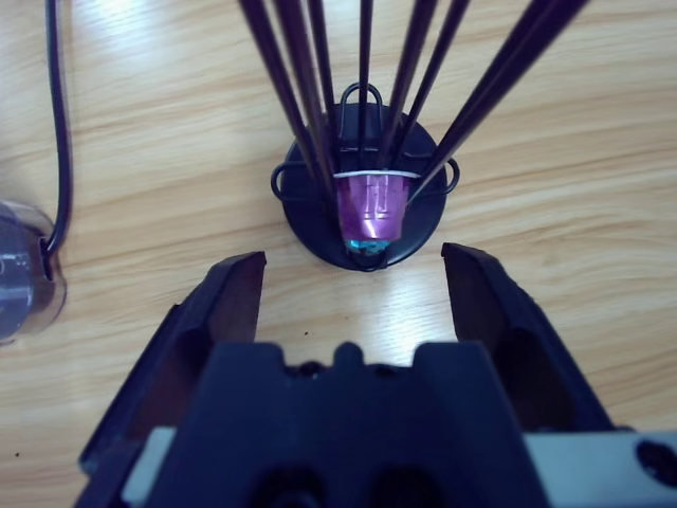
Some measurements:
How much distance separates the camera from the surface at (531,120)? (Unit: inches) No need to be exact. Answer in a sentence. I'd estimate 8 inches.
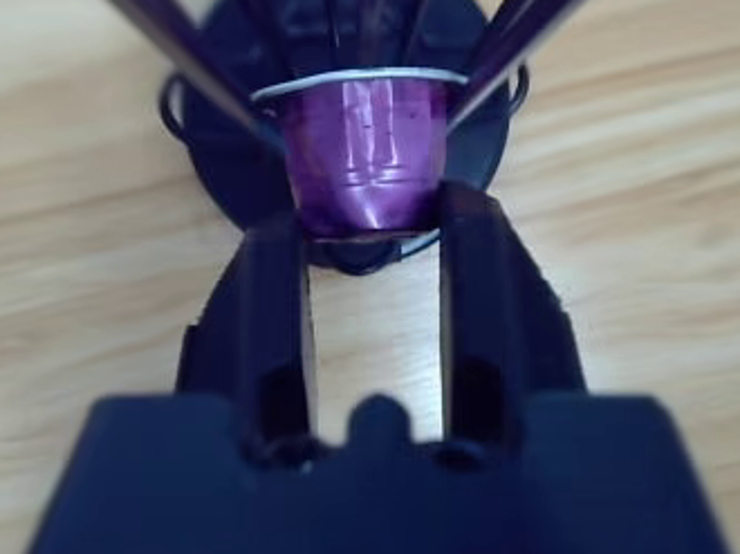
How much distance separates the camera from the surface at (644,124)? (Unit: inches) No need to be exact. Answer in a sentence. I'd estimate 9 inches.
